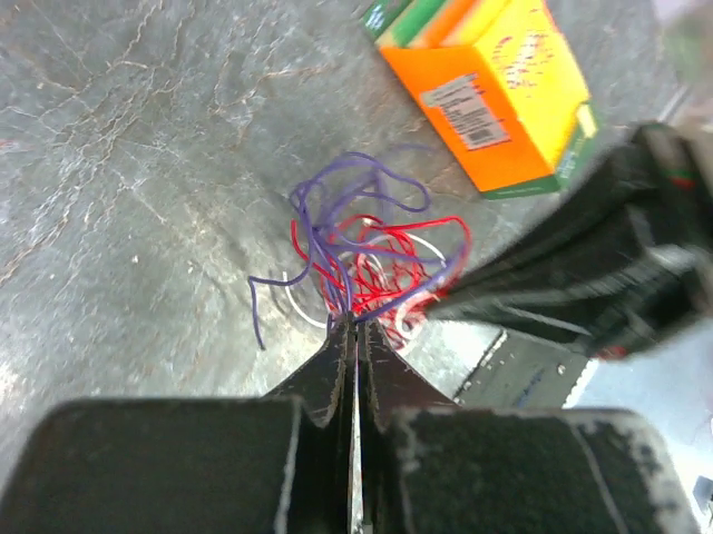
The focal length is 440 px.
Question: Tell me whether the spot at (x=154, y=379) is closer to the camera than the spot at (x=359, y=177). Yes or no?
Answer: yes

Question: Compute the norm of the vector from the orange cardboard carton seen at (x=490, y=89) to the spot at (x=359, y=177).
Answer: 0.093 m

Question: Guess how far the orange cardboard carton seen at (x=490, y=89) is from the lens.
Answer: 0.252 m

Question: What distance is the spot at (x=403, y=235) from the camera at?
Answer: 0.294 m

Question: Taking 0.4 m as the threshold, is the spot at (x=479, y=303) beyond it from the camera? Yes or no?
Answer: no

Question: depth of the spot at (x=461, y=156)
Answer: 0.313 m

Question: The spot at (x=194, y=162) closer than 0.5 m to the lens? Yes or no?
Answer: yes

